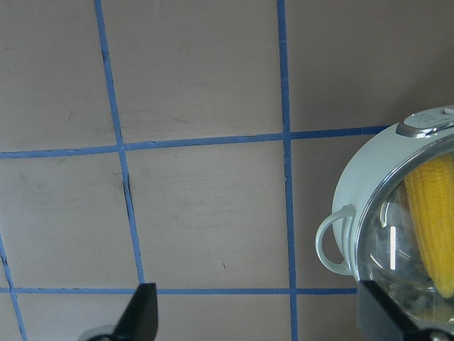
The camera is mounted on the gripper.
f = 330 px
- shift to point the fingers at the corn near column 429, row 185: right 20 cm / up 2 cm
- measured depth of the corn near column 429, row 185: 35 cm
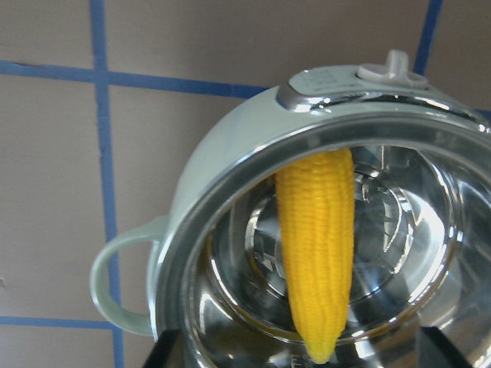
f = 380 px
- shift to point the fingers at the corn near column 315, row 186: right 2 cm / up 6 cm
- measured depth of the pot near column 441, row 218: 27 cm
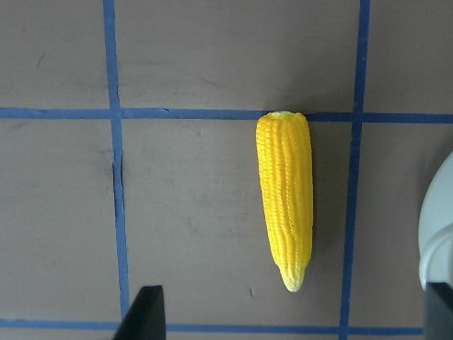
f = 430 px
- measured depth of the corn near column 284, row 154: 38 cm
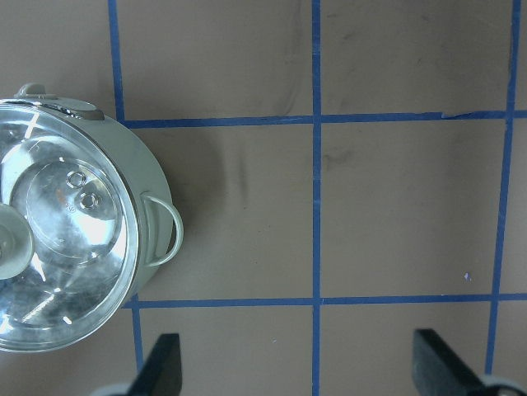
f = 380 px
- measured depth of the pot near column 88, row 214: 43 cm
